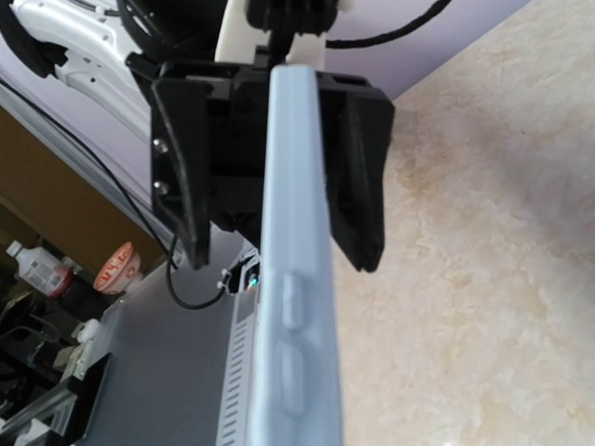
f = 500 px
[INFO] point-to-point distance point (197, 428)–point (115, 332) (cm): 42.1
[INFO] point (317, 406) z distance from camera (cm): 6.4
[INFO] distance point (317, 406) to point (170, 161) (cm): 16.0
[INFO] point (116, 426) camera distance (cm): 60.5
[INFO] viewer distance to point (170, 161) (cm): 20.5
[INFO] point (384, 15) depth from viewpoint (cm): 65.1
